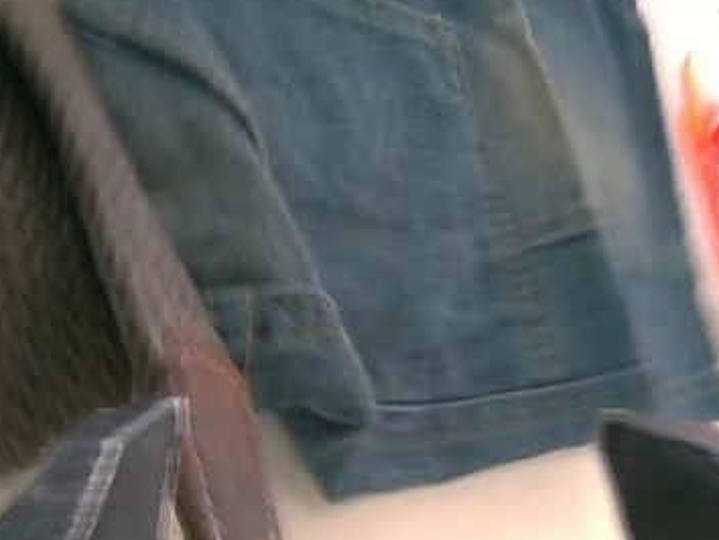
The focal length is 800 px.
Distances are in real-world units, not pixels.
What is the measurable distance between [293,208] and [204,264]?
0.06 metres

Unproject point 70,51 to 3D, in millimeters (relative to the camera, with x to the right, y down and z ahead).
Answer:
(-52, -39, 146)

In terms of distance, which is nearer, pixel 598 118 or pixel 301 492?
pixel 301 492

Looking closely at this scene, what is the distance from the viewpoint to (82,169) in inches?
5.24

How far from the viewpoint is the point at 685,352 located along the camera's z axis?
0.40 m

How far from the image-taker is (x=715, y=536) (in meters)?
0.07

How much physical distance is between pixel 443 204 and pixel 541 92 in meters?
0.10

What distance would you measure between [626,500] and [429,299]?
169mm

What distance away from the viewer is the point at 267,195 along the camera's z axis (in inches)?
7.24

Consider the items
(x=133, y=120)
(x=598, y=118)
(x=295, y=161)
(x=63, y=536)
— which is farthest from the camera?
(x=598, y=118)

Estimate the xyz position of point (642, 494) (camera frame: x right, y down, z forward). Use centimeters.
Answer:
(3.3, 2.6, 9.2)

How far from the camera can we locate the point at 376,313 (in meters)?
0.24

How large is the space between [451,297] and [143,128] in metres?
0.14

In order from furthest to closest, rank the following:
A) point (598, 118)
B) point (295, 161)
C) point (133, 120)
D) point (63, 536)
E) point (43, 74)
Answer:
point (598, 118) → point (295, 161) → point (133, 120) → point (43, 74) → point (63, 536)

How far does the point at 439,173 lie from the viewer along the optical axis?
294 mm

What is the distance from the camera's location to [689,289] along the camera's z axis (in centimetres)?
42.6

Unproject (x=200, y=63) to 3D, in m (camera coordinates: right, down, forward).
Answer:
(-0.036, -0.046, 0.183)

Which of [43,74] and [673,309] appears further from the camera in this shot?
[673,309]

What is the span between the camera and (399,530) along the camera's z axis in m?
0.23

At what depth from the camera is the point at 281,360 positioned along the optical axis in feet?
0.58

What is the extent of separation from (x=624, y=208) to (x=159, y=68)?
28.6cm

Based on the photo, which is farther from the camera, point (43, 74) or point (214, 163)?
point (214, 163)

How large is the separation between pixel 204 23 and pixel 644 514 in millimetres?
180
